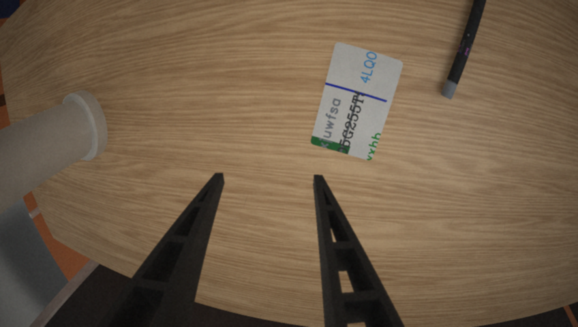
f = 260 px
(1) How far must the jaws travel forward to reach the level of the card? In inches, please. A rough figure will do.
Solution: 3 inches
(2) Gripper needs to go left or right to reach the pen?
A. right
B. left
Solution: A.
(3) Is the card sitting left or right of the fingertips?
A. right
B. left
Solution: A.
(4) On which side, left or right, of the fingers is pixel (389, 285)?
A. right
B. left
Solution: A.
